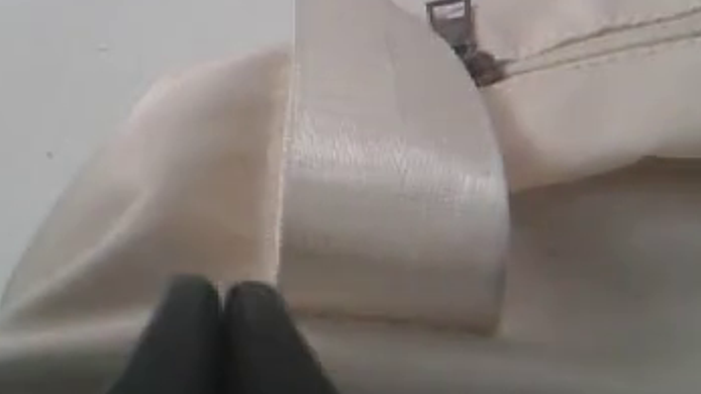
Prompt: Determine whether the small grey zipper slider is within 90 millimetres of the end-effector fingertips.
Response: No

